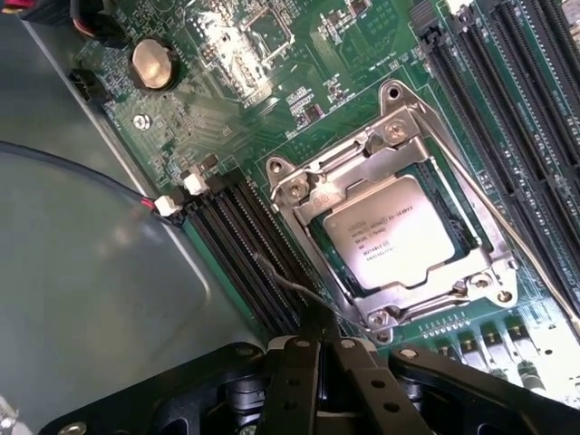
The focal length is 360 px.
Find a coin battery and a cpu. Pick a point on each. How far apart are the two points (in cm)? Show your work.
Coin battery: at (153, 66), depth ≈ 15.5 cm
Cpu: at (393, 231), depth ≈ 14.5 cm
Difference across the image ≈ 12.5 cm
Depth difference = 15.5 − 14.5 = 1.0 cm
Distance = √(difference across the image² + depth difference²) = √(12.5² + 1.0²) = 12.5 cm
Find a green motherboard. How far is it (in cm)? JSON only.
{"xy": [272, 109], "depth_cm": 15.1}
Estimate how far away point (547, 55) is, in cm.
11.4
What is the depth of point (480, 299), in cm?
15.1
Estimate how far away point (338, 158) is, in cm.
14.2
